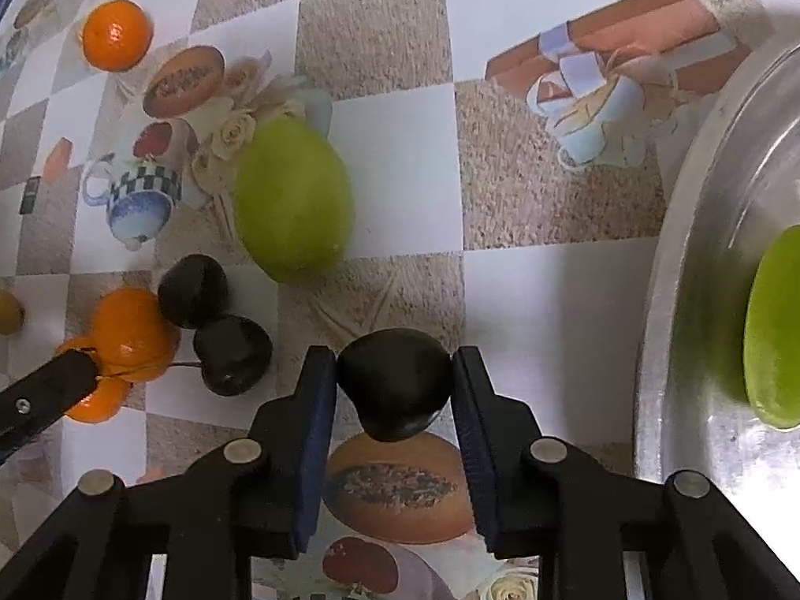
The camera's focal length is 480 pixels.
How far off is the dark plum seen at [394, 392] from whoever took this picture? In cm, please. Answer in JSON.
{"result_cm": 11.5}
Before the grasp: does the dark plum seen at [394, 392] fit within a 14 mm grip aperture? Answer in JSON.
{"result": false}
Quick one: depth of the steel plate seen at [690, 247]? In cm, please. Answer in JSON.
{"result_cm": 10.2}
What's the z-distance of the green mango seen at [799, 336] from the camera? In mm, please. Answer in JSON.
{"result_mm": 87}
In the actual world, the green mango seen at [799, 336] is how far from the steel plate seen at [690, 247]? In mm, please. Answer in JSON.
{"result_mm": 40}
